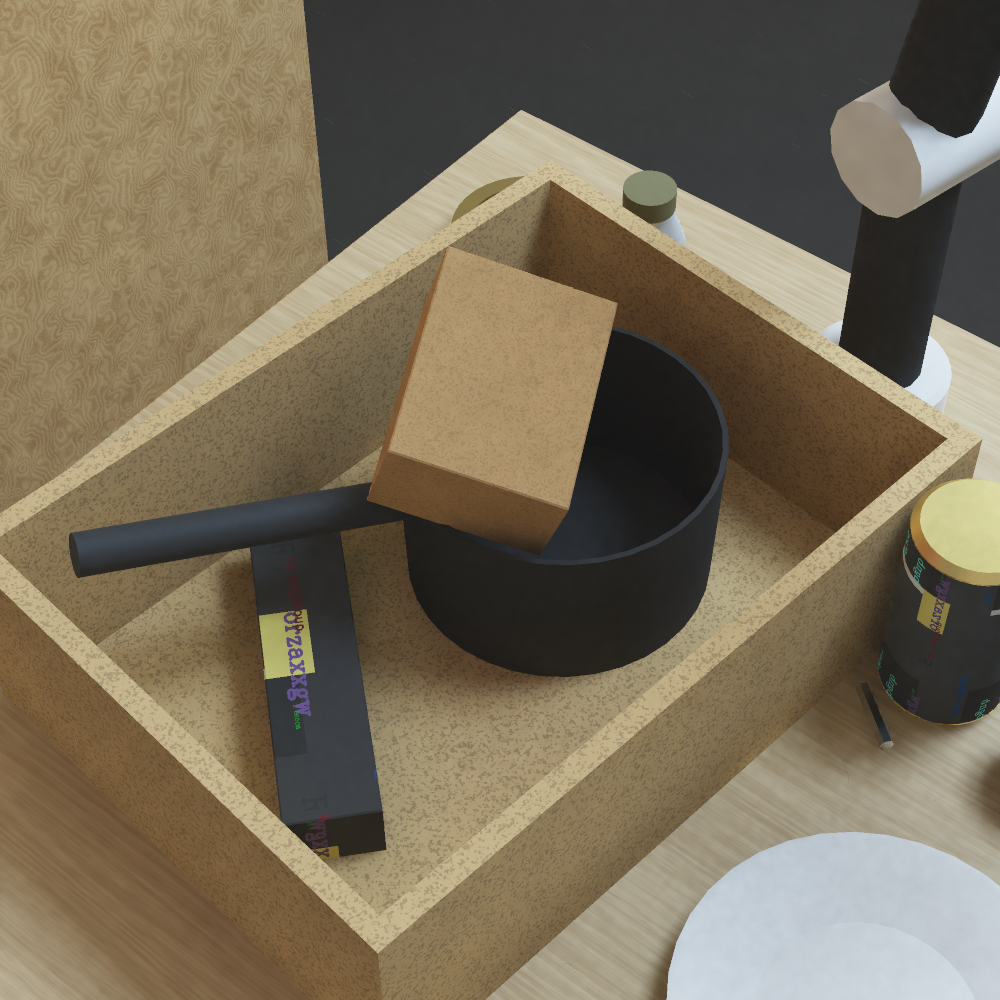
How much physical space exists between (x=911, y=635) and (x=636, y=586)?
13.6 cm

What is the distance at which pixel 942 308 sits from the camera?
89.60 inches

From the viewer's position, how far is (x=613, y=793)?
892 mm

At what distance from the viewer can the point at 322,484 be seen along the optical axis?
112.1cm

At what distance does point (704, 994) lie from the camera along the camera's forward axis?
90.6 cm

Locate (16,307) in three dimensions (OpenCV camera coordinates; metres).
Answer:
(-0.329, -0.131, 1.361)

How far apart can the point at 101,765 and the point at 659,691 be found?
27.9 centimetres

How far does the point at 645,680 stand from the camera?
3.393 feet

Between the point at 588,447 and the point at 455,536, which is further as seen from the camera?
the point at 588,447

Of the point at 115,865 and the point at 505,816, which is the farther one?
the point at 115,865

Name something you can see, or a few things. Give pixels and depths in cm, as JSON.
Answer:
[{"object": "pot", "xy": [511, 597], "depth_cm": 98.9}, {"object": "box", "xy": [317, 697], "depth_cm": 98.4}]

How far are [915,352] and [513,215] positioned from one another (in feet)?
0.771

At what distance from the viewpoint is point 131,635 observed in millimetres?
1055

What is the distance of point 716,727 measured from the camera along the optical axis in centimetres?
94.0

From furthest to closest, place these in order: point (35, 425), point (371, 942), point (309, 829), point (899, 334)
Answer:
point (35, 425)
point (899, 334)
point (309, 829)
point (371, 942)

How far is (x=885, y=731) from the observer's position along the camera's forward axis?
3.306ft

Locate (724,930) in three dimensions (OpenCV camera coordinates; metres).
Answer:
(0.104, 0.199, 0.927)

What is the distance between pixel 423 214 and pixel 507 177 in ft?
0.212
